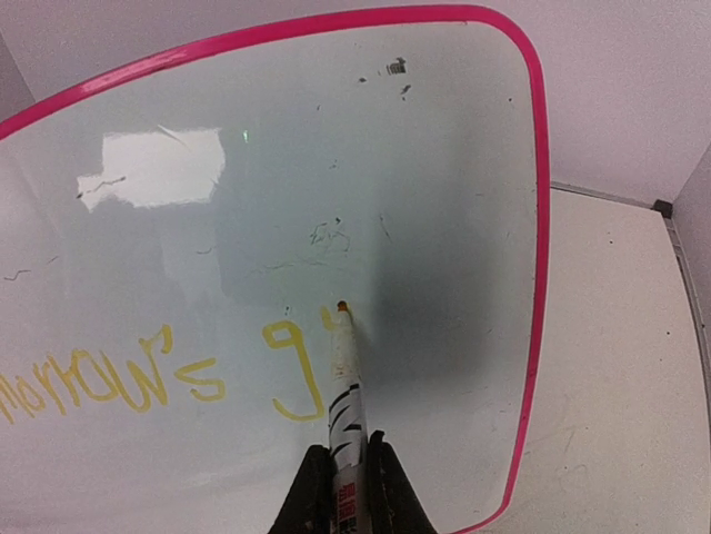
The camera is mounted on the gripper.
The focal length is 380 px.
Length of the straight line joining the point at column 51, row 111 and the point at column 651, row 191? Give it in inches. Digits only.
24.4
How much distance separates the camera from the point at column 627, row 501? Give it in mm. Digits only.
224
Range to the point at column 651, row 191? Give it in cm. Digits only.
41.4
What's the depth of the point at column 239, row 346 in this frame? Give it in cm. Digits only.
13.9
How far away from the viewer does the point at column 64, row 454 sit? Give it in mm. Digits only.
151
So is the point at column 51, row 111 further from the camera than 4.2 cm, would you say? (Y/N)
Y
